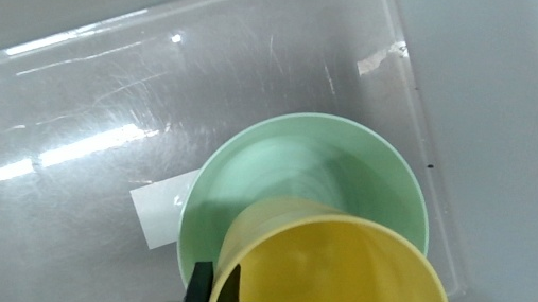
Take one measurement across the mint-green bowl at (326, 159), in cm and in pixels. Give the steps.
Actual size ≈ 10.8 cm
Opposite edges: (185, 204), (414, 177)
Apparent size = sqrt((414 - 185)^2 + (204 - 177)^2) = 231 px
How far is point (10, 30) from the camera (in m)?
0.203
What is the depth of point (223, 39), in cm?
22.9
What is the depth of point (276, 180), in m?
0.236
